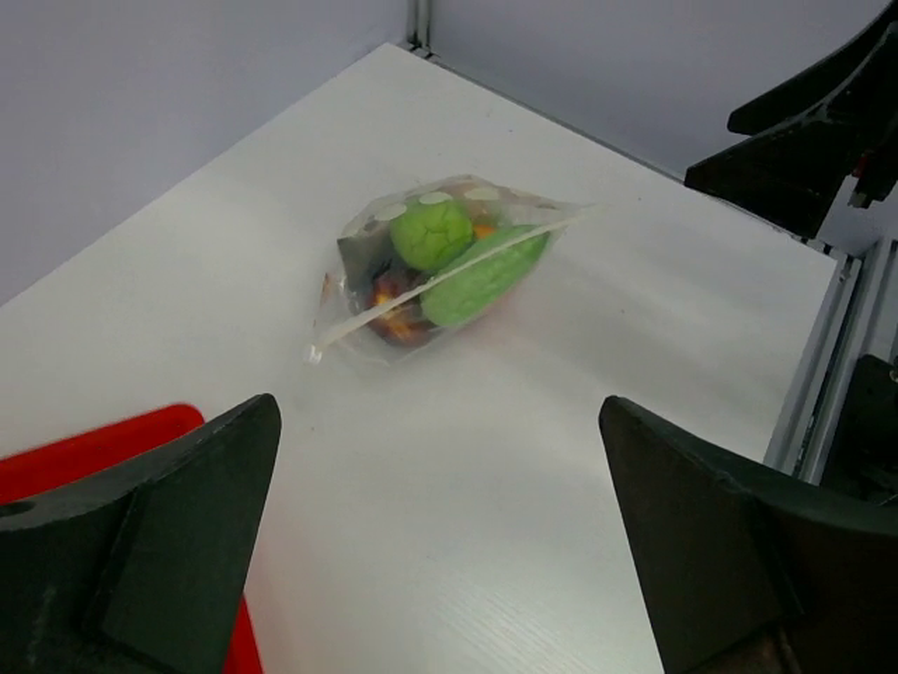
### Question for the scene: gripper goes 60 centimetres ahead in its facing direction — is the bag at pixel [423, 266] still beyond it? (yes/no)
no

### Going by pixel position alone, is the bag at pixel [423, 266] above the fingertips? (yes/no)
yes

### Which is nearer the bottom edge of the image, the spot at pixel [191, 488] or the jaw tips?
the spot at pixel [191, 488]

